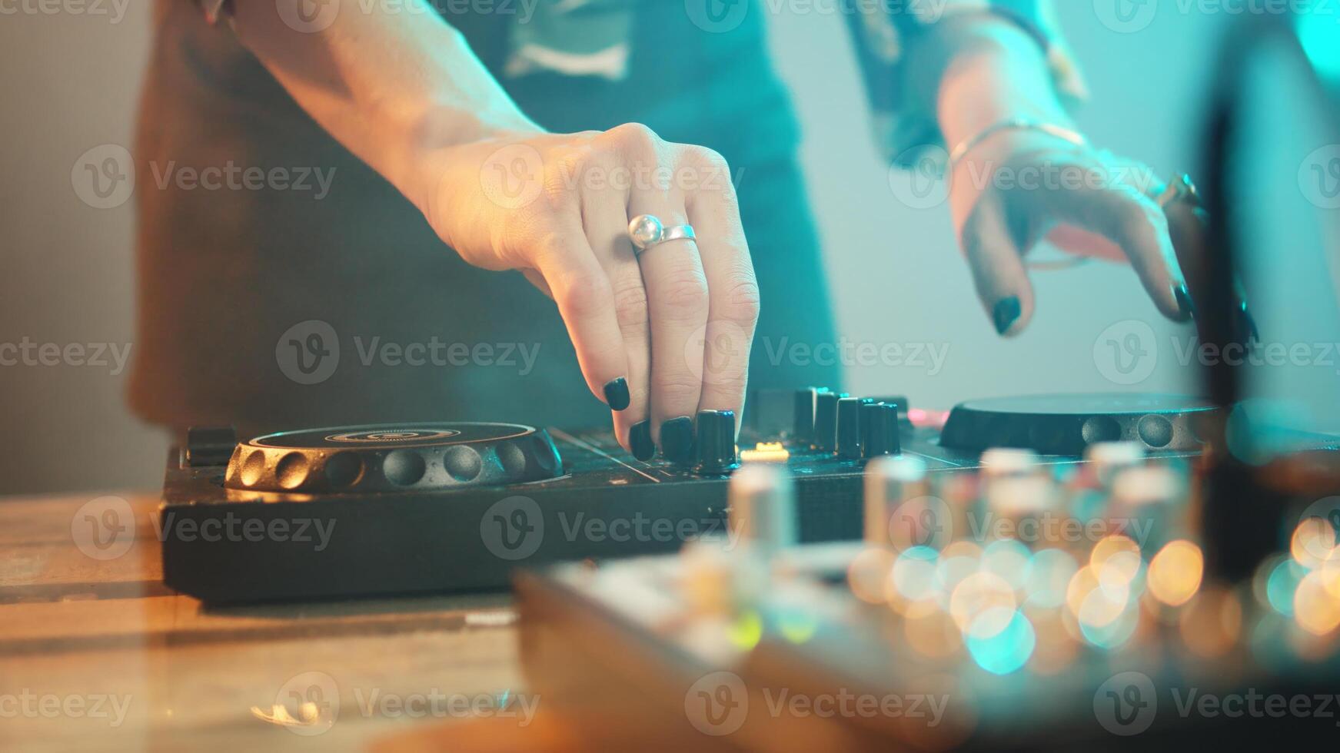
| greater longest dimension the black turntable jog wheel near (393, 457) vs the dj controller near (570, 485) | The dj controller. |
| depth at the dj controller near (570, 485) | 581 millimetres. |
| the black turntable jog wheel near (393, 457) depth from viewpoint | 577 millimetres. |
